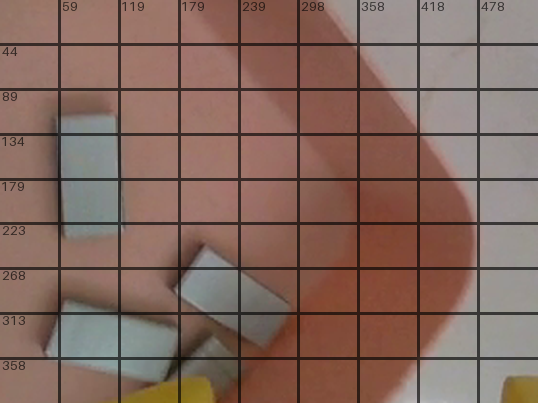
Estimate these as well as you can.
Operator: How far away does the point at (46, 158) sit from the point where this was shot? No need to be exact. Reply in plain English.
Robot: Around 17 centimeters.
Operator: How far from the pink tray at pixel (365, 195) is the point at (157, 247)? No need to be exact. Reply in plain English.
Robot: Approximately 5 centimeters.
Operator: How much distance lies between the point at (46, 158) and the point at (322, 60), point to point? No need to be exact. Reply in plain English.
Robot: Roughly 6 centimeters.
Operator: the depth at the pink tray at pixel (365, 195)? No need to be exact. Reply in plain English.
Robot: Close to 19 centimeters.
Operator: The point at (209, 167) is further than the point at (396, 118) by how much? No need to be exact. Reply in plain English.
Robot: 3 centimeters more distance.
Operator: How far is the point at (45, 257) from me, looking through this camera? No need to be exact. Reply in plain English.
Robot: The camera is 17 centimeters from the point at (45, 257).
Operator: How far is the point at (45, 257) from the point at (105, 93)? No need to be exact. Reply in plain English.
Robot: It comes to 4 centimeters.
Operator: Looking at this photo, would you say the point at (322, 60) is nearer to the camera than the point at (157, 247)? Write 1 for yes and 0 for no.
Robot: 1
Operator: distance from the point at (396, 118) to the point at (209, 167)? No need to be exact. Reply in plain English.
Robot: I'd say 5 centimeters.
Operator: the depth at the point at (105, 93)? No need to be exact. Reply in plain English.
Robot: 17 centimeters or so.
